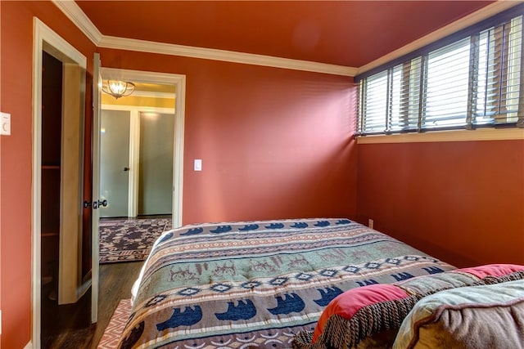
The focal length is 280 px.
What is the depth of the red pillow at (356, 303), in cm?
82.7
